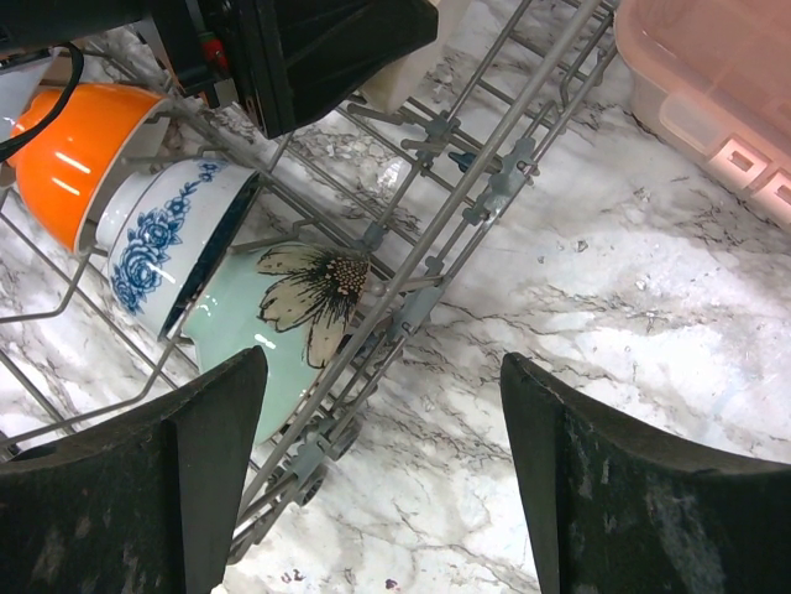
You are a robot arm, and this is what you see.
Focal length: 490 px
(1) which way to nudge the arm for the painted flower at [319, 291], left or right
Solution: Left
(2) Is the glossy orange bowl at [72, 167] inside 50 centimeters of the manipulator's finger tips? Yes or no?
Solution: Yes
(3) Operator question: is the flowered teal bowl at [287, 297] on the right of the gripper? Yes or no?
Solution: No
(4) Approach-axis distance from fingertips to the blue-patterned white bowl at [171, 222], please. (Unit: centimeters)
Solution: Roughly 10.6 centimeters
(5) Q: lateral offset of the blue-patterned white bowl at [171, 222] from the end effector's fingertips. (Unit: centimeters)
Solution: 10.8 centimeters left
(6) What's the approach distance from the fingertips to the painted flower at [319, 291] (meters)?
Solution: Roughly 0.069 meters
